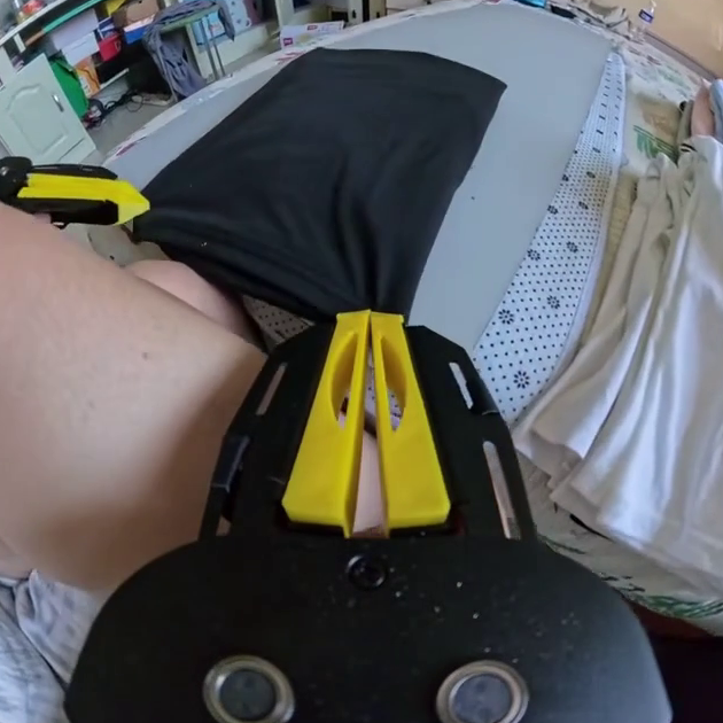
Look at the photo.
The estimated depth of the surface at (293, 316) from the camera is 255 mm.
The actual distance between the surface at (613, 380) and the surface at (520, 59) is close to 753 mm.
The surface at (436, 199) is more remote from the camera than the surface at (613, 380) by 75 mm.
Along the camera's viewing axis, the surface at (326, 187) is 292 mm out.
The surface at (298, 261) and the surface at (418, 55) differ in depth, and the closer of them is the surface at (298, 261).
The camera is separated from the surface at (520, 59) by 467 mm.
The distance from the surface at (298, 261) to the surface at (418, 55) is 459 mm.
